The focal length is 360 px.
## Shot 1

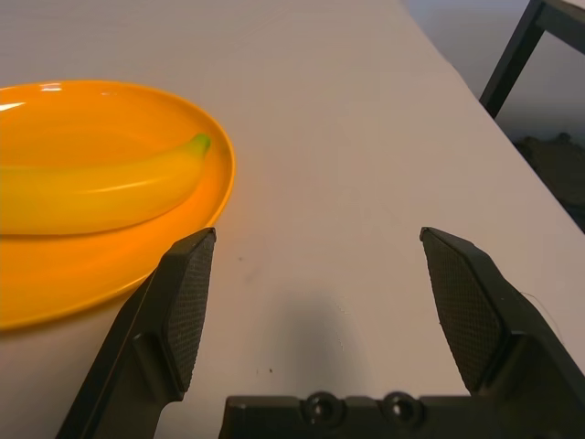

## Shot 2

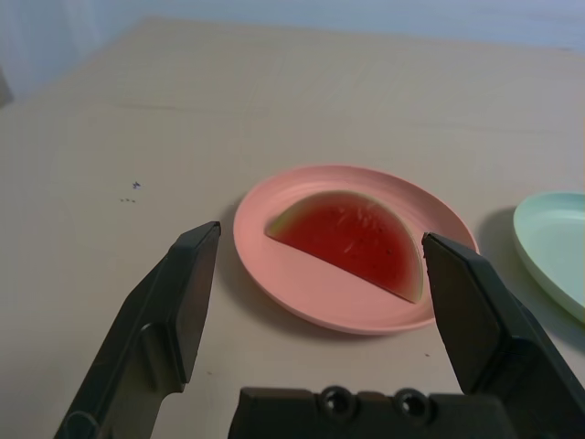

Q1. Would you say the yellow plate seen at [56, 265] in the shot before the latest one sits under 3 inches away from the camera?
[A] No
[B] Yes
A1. [A] No

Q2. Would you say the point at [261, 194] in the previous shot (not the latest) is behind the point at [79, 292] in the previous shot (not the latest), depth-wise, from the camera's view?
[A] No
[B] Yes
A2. [B] Yes

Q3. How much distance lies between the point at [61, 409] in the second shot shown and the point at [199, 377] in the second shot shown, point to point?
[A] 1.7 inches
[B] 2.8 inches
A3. [B] 2.8 inches

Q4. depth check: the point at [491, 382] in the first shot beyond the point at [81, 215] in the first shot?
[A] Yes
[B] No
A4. [B] No

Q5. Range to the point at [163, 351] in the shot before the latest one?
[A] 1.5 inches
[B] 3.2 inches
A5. [B] 3.2 inches

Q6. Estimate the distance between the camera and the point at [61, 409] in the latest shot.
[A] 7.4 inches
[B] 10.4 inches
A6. [A] 7.4 inches

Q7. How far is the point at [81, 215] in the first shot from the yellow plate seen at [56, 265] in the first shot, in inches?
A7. 1.1 inches.

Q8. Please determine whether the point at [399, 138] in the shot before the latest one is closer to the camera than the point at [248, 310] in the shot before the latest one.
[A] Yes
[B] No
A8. [B] No

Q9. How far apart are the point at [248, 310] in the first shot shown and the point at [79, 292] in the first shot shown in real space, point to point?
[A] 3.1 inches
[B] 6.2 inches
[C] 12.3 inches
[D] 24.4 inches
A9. [A] 3.1 inches

